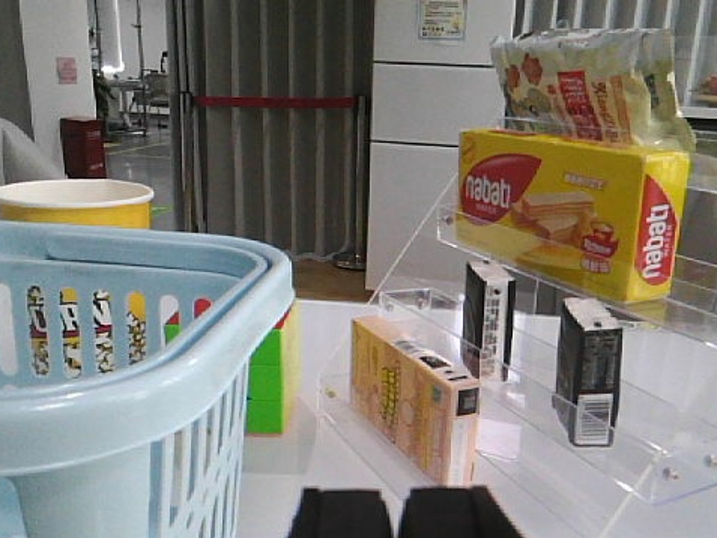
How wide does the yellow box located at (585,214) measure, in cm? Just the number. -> 9.1
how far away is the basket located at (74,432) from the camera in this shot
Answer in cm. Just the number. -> 20.5
